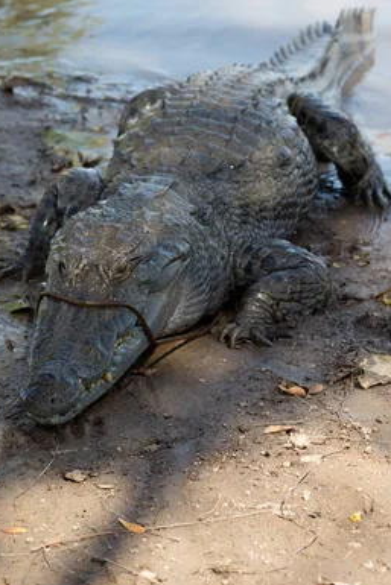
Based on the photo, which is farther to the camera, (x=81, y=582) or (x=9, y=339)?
(x=9, y=339)

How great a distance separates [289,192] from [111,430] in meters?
2.04

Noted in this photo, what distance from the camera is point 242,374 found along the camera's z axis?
4.14m

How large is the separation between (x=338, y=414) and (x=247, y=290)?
3.29 ft

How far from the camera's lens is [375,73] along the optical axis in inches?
325

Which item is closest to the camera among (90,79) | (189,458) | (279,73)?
(189,458)

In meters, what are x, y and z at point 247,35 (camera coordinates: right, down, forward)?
(0.45, -2.25, 8.80)

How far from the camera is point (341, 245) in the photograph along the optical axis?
547 cm

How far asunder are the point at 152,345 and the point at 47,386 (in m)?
0.70

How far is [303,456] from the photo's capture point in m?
3.56

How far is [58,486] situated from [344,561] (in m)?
0.97

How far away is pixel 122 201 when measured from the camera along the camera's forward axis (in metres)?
4.43

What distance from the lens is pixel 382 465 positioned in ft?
11.5

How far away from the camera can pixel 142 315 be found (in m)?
4.02

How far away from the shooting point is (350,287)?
4897 millimetres

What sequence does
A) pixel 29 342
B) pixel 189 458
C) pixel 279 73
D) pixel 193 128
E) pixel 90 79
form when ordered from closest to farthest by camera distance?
pixel 189 458
pixel 29 342
pixel 193 128
pixel 279 73
pixel 90 79

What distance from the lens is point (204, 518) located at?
10.7 ft

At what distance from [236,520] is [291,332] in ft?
4.56

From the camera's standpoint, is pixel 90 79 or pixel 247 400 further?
pixel 90 79

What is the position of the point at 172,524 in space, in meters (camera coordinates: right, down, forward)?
(-0.07, 0.73, 3.23)

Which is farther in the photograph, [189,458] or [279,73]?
[279,73]

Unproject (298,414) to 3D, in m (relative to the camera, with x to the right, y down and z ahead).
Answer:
(0.39, 0.45, 3.83)

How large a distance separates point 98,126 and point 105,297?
328 centimetres
